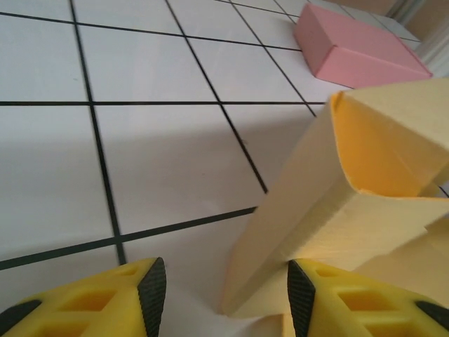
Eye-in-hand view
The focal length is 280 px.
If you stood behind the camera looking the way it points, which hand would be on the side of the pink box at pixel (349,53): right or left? Right
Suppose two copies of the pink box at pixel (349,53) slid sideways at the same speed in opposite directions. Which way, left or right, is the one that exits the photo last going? Left
